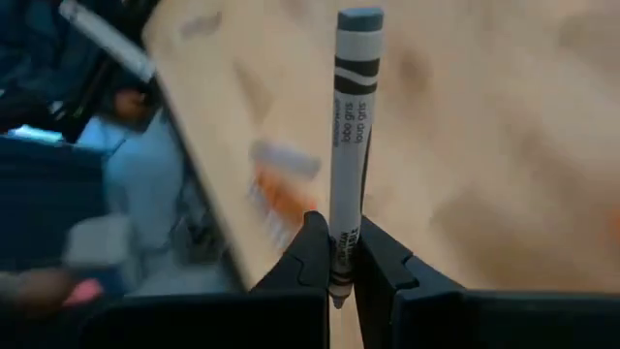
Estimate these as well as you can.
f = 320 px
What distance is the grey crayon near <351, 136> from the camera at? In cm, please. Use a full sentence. In this image, the depth of the grey crayon near <351, 136> is roughly 6.9 cm.
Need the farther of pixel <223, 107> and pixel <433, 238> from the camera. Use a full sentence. When pixel <223, 107> and pixel <433, 238> are compared by camera distance, the farther is pixel <223, 107>.
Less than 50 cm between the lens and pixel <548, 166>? yes
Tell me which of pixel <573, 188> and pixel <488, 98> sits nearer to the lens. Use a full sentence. Comparing pixel <573, 188> with pixel <488, 98>, the nearer to the camera is pixel <573, 188>.
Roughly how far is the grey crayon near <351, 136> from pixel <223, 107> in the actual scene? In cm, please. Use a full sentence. The estimated distance from pixel <223, 107> to the grey crayon near <351, 136> is 34.7 cm.
